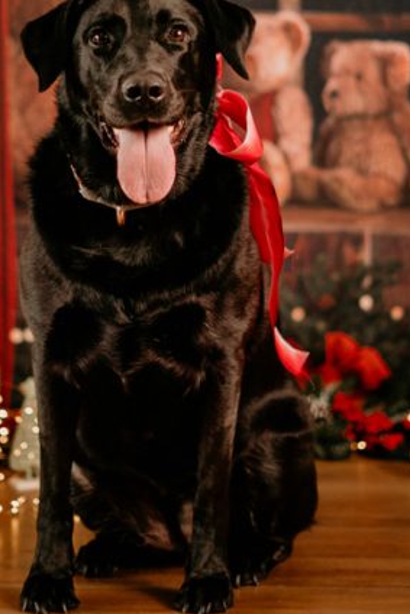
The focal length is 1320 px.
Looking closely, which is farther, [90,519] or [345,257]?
[345,257]

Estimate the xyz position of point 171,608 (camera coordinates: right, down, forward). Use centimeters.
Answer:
(-6, 52, 238)

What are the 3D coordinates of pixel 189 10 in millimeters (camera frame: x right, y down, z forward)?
(-27, -526, 2309)

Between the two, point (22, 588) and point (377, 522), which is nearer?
point (22, 588)

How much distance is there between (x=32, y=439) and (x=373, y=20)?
1.80m

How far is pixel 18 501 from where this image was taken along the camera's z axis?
3242 mm

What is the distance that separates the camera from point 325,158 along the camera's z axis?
4.29m

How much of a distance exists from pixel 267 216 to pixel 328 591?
73 cm

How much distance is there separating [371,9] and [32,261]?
223 cm

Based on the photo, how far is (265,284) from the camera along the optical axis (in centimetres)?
266

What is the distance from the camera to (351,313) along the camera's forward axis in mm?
4107

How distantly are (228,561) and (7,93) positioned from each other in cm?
215

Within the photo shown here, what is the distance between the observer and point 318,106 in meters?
4.28

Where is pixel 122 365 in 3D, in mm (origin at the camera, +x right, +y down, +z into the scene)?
(-145, 102, 2344)

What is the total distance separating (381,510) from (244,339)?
3.07 ft

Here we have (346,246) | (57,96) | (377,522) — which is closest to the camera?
(57,96)

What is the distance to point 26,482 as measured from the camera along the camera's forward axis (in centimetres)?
341

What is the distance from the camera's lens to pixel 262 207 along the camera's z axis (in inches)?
106

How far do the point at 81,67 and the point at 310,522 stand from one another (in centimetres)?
104

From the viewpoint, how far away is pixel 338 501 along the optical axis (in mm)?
3261

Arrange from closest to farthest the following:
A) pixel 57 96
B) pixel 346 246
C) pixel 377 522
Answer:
pixel 57 96 < pixel 377 522 < pixel 346 246

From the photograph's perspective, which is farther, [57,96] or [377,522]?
[377,522]

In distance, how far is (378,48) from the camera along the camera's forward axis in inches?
167
